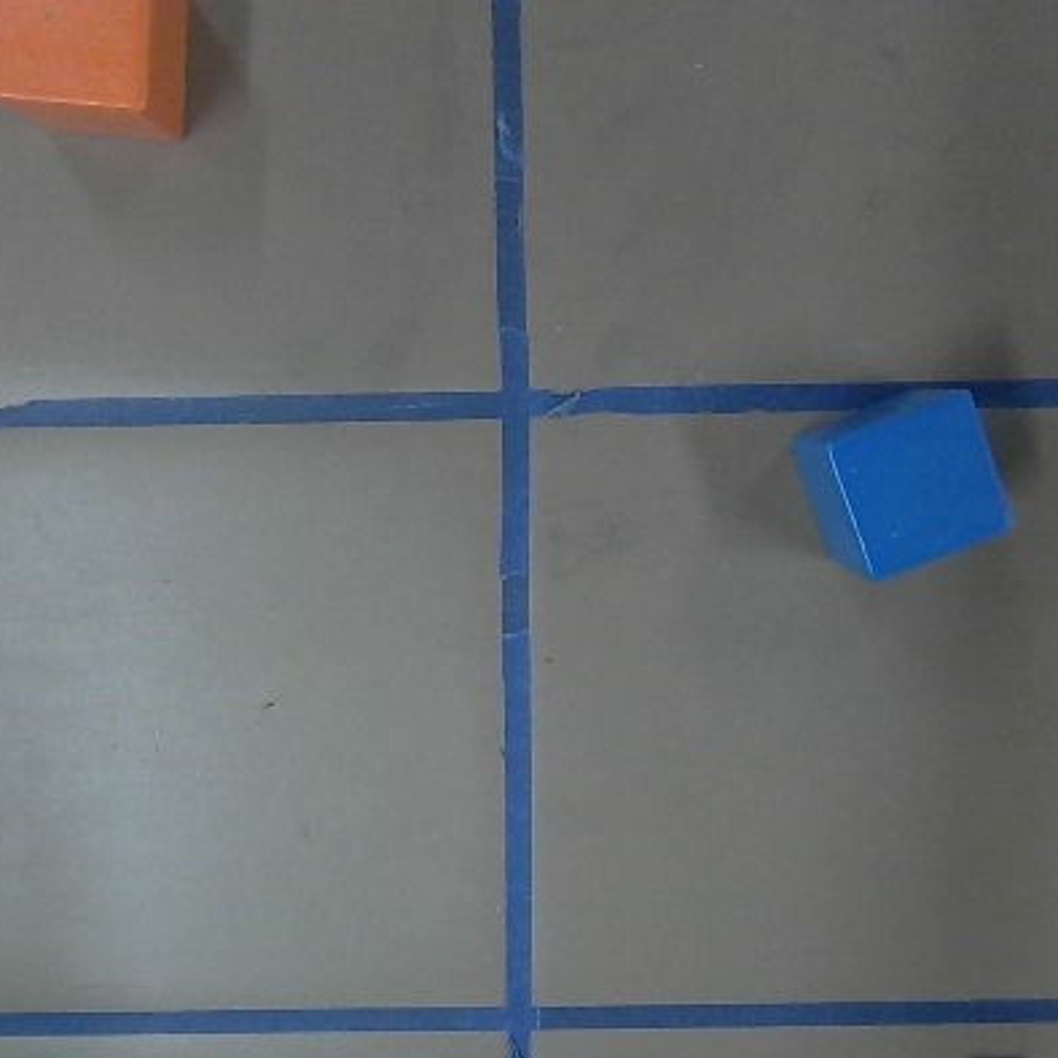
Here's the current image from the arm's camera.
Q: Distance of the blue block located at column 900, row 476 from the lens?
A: 39.6 cm
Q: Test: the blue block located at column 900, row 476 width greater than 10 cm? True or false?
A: false
